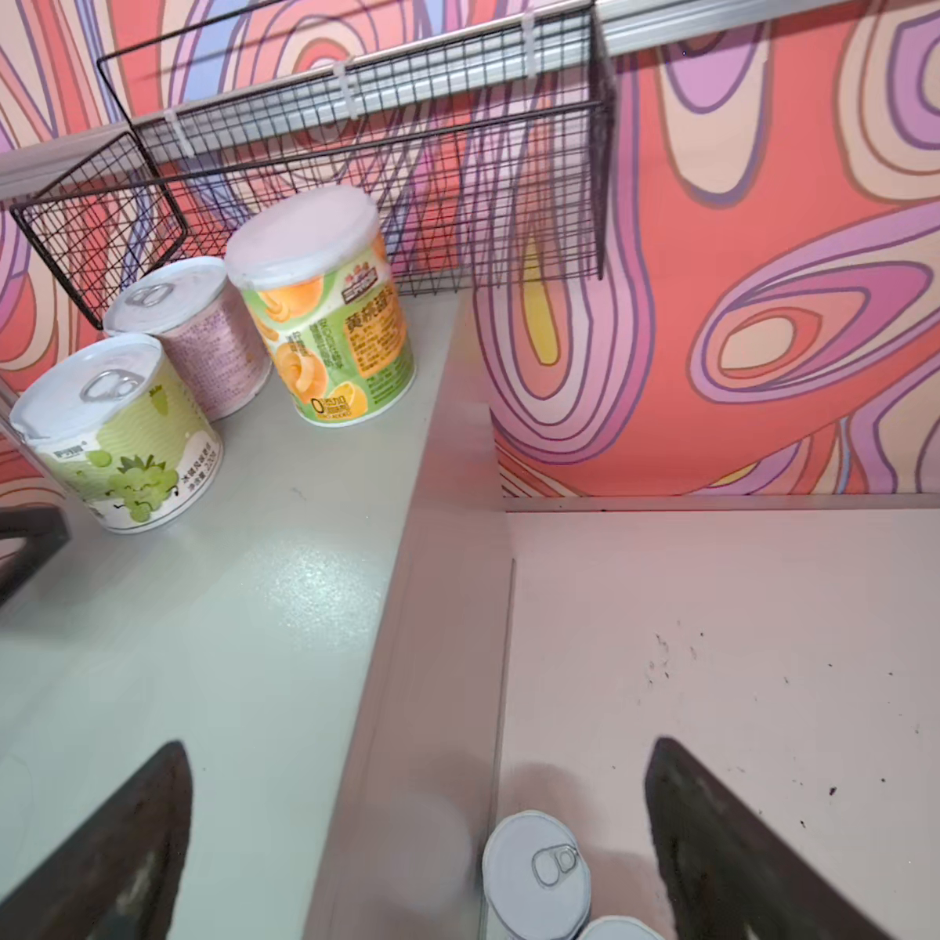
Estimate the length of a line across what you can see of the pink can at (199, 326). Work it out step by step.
True size ≈ 9.2 cm
Opposite edges: (142, 278), (265, 381)
Size in pixels = √((265 - 142)² + (381 - 278)²) = 160 px
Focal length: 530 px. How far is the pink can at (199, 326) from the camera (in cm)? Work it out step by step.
Depth = focal length · true size / size in pixels = 530 · 9.2 / 160 = 30.5 cm
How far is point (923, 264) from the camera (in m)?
0.429
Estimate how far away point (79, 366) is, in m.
0.268
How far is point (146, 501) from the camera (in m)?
0.259
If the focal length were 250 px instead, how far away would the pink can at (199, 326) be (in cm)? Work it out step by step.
Depth = focal length · true size / size in pixels = 250 · 9.2 / 160 = 14.4 cm
